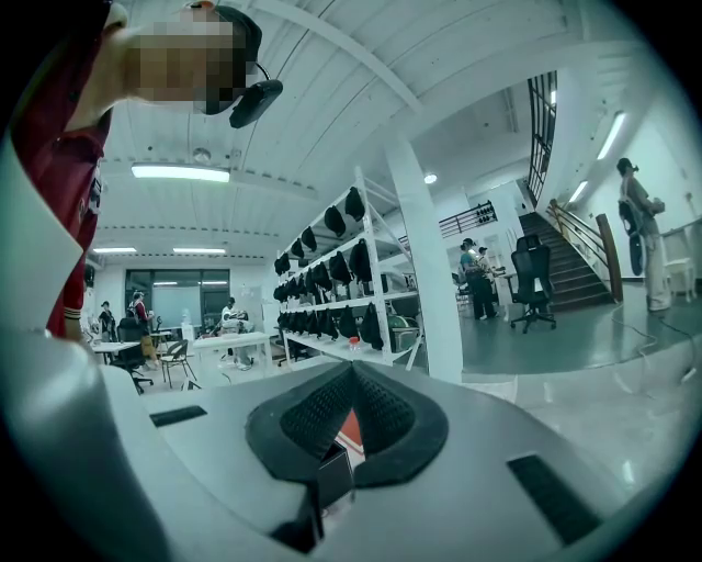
<question>Work out how far pixel <318, 218> is from the camera's viewpoint.
[a] 155 cm
[b] 84 cm
[c] 287 cm</question>
<answer>a</answer>
<question>Depth estimate for pixel <364, 276>, please.
[a] 104 cm
[b] 204 cm</question>
<answer>a</answer>
<question>How far from pixel <382, 224> is pixel <363, 154>?
[a] 144 cm
[b] 752 cm
[c] 250 cm
[d] 433 cm</question>
<answer>a</answer>
<question>I need to know which is nearer the camera, pixel <363, 154> or pixel <392, 327>.
[a] pixel <392, 327>
[b] pixel <363, 154></question>
<answer>a</answer>
<question>How far is it from pixel <318, 218> over to pixel <364, 276>?
[a] 863 cm
[b] 87 cm
[c] 187 cm
[d] 401 cm</question>
<answer>b</answer>
